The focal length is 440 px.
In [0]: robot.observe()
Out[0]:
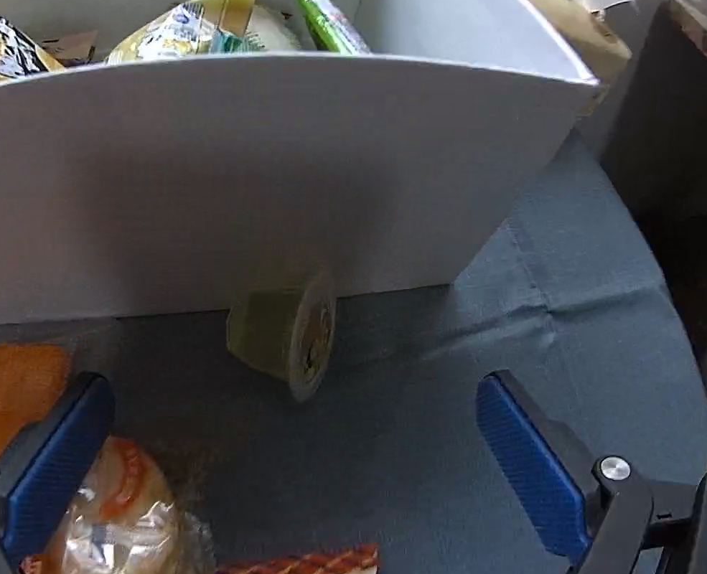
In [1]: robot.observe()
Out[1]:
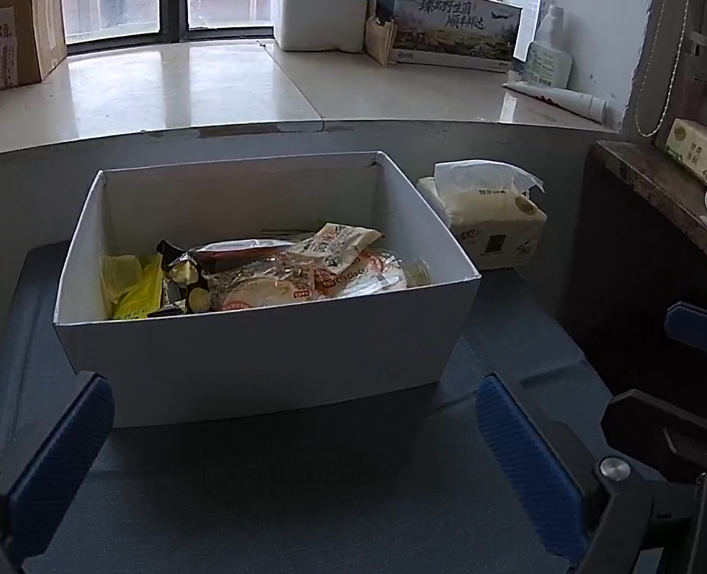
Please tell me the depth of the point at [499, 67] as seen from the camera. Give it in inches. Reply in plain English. It's about 32.7 in away.
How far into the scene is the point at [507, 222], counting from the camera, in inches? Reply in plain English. About 18.3 in from the camera.
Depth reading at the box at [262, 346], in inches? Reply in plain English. It's roughly 11.0 in from the lens.
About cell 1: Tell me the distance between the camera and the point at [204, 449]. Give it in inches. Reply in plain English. Depth: 11.9 in.
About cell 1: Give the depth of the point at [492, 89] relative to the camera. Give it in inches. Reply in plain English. Roughly 27.9 in from the viewpoint.
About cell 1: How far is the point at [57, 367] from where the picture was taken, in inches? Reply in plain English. Close to 12.8 in.
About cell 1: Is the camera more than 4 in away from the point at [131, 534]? Yes.
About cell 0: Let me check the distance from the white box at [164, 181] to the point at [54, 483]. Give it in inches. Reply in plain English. roughly 3.0 in
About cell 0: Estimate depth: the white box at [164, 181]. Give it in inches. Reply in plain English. About 3.9 in from the camera.
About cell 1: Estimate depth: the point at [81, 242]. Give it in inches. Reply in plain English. 11.4 in, roughly.
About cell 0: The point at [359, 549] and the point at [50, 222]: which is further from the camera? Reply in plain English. That's the point at [359, 549].
